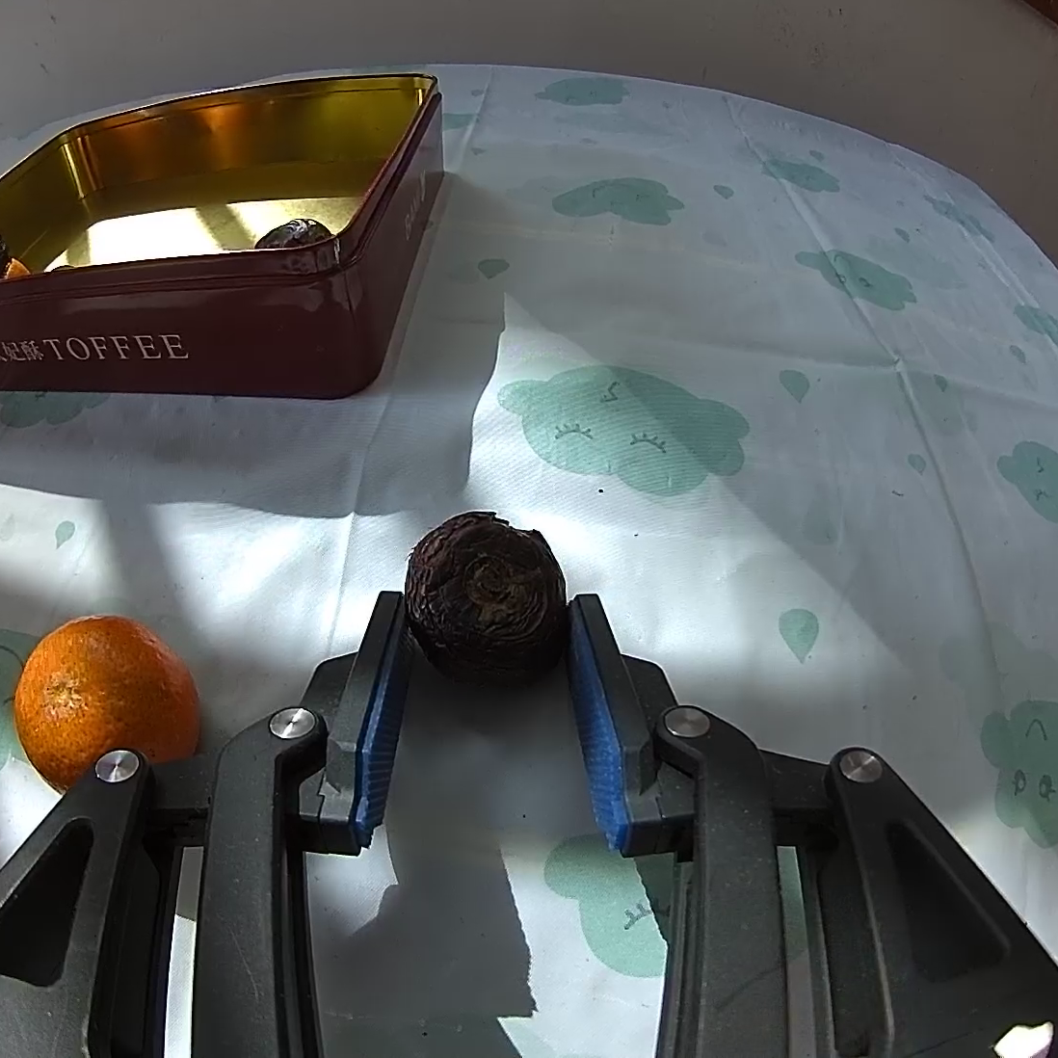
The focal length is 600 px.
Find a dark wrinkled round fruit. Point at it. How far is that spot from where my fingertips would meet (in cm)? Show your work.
Where the fingertips would meet: pixel (492, 623), depth ≈ 12.9 cm
Dark wrinkled round fruit: pixel (486, 595), depth ≈ 11.1 cm
Ahead = object depth - fingertip depth = 11.1 - 12.9 = -1.8 cm
Right of the fingertips ≈ -0.1 cm
Down from the fingertips ≈ -1.1 cm
Total distance = √(ahead² + right² + down²) = √((-1.8)² + (-0.1)² + (-1.1)²) = 2.1 cm
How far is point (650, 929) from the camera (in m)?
0.086
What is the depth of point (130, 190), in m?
0.281
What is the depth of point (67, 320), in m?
0.150
